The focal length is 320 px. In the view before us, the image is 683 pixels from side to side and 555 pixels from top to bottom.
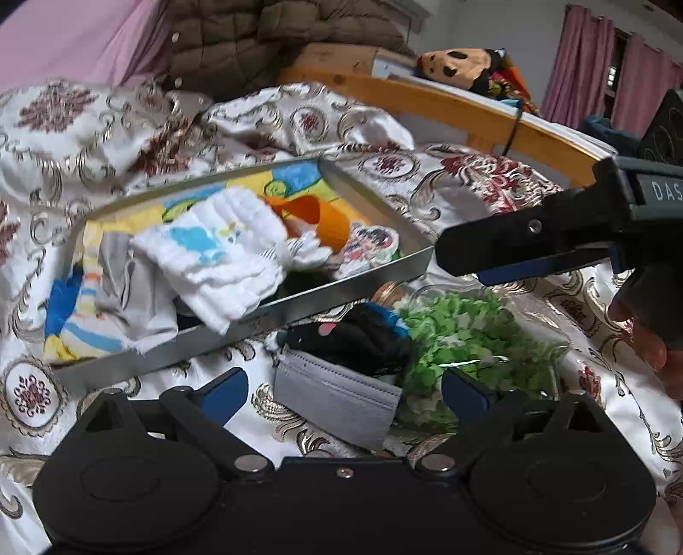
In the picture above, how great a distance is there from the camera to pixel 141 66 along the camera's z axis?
61.9cm

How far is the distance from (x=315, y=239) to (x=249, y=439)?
0.498 feet

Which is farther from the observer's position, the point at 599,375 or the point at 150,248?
the point at 599,375

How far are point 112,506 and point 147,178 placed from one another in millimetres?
541

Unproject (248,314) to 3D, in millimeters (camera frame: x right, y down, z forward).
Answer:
(-65, 13, 203)

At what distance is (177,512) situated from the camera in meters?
0.040

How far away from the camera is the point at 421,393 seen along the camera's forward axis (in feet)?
0.649

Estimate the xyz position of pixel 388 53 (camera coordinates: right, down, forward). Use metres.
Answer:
(0.087, -0.515, 0.535)

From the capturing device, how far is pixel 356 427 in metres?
0.189

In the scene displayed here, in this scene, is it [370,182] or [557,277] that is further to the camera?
[370,182]

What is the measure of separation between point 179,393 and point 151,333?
129 millimetres

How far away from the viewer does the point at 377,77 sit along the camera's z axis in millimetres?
511

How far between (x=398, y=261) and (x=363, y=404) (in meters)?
0.136

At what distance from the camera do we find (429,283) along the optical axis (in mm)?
298

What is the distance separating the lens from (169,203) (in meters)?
0.360

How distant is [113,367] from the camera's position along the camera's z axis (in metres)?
0.179

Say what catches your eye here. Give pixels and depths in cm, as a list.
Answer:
- grey garment (136,294): 20.0 cm
- plush toy (461,64): 52.5 cm
- grey metal tray (265,314): 22.9 cm
- brown puffer jacket (255,38): 53.9 cm
- orange cup (316,213): 25.3 cm
- grey face mask (337,397): 19.2 cm
